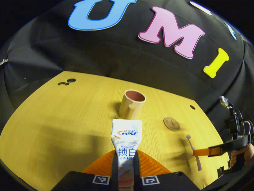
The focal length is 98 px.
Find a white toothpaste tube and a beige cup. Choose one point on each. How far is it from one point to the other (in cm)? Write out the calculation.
White toothpaste tube: pixel (127, 137), depth ≈ 13.5 cm
Beige cup: pixel (131, 104), depth ≈ 30.3 cm
Gap across the image ≈ 6.6 cm
Depth gap = 30.3 - 13.5 = 16.8 cm
Straight-line distance = √(gap across the image² + depth gap²) = √(6.6² + 16.8²) = 18.0 cm
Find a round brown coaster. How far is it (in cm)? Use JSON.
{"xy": [171, 124], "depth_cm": 41.7}
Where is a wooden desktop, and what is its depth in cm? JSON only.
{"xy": [54, 118], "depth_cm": 26.5}
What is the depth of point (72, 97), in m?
0.368
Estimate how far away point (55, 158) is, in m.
0.172
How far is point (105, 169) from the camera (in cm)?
8.5
